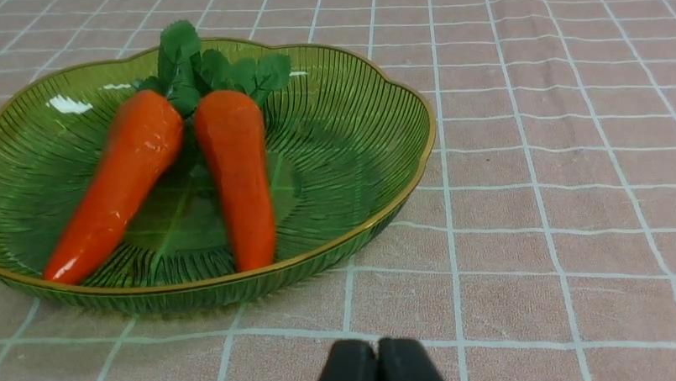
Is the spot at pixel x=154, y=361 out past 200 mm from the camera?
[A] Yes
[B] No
[A]
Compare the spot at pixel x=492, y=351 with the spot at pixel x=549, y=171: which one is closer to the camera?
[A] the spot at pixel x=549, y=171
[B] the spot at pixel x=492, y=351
[B]
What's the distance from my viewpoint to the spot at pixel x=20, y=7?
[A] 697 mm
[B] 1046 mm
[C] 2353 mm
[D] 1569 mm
[A]
